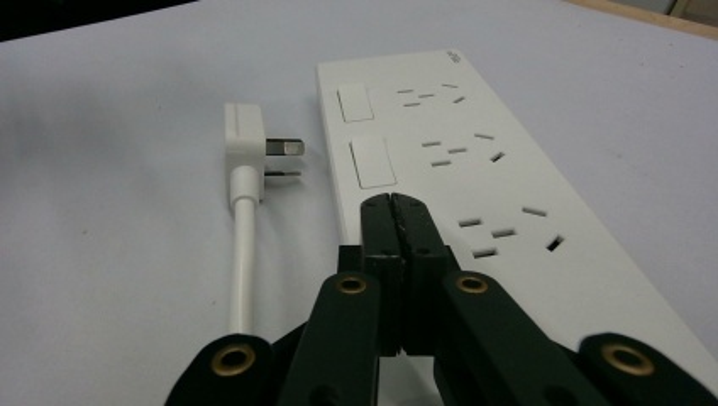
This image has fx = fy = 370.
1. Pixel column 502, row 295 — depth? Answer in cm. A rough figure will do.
7 cm
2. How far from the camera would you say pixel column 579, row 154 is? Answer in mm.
181 mm
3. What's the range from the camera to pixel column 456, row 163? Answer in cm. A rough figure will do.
14 cm
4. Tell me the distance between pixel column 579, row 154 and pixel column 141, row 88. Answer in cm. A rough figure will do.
27 cm
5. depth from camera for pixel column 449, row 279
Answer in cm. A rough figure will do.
7 cm
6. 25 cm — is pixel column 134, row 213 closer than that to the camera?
yes
